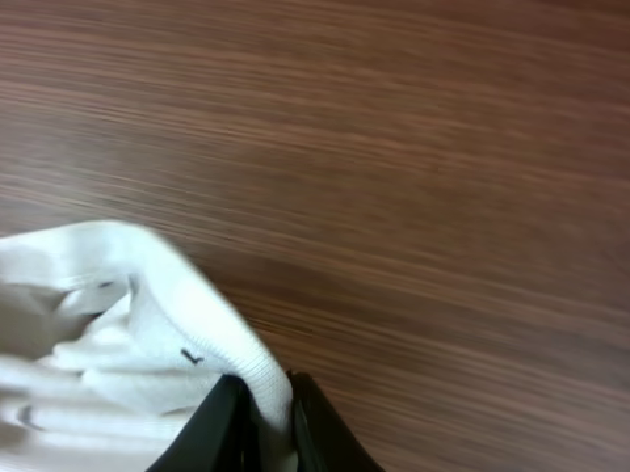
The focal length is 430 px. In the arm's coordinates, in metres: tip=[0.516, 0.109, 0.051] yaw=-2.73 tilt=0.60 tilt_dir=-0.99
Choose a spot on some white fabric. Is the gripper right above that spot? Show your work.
White fabric: at (0, 387)
Spot straight below the gripper: (265, 390)
Offset right in the image ≈ -0.081 m
Offset up in the image ≈ -0.006 m
Image right, in the arm's axes = (cos(yaw), sin(yaw)) = (cos(-2.73), sin(-2.73)) = (-0.916, -0.400)
Image up, in the arm's axes = (-sin(yaw), cos(yaw)) = (0.400, -0.916)
Move = offset right * image right + offset up * image up = -0.081 * (-0.916, -0.400) + (-0.006) * (0.400, -0.916) = (0.072, 0.038) m
Target = tip + move = (0.516, 0.109) + (0.072, 0.038) = (0.588, 0.147) m
Length of the move = sqrt(0.072^2 + 0.038^2) = 0.081 m
Lined up (within 0.02 m)? 0.081 >= 0.02, so no
